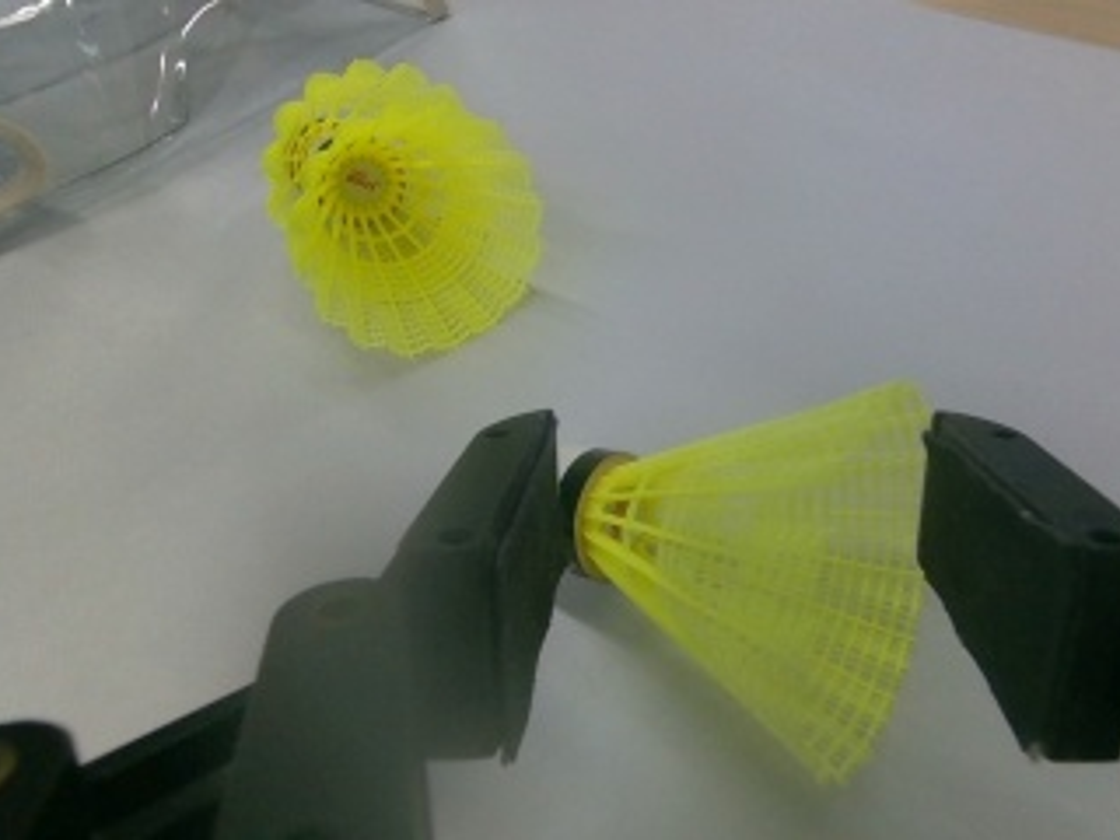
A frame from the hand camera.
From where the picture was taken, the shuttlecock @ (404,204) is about 9.2 in away.
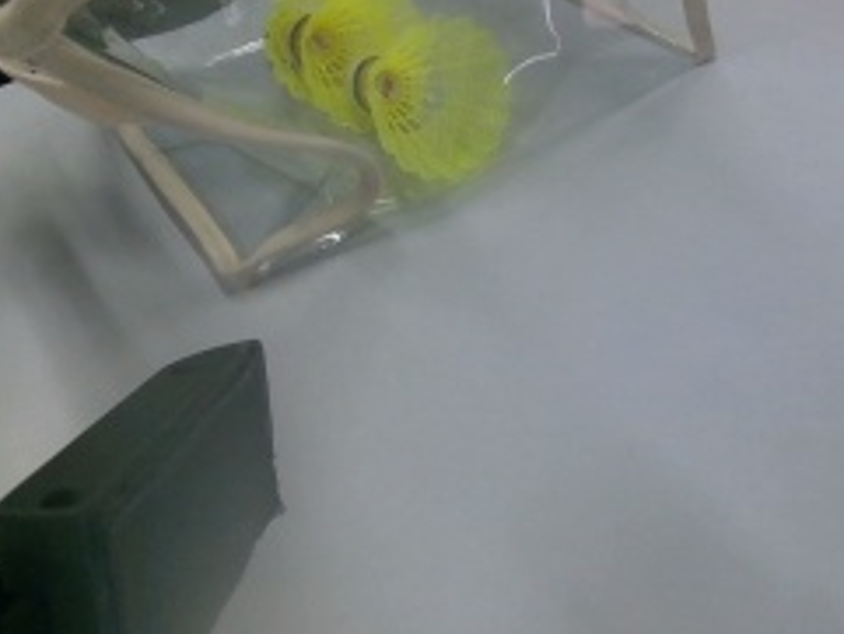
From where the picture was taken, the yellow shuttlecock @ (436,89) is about 12.9 in away.
